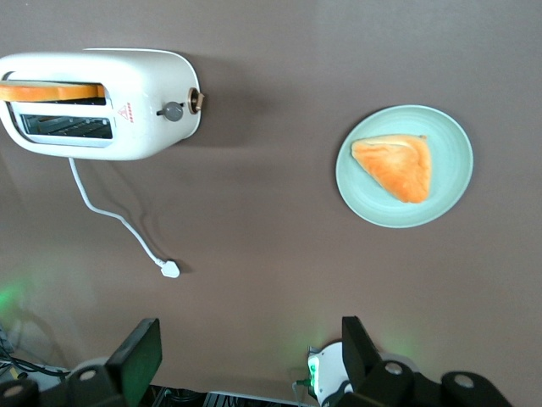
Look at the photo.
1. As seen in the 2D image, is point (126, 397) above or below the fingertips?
Below
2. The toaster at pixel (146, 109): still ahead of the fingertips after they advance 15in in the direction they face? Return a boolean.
False
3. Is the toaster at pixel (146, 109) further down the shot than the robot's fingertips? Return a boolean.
False
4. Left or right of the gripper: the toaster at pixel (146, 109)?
left
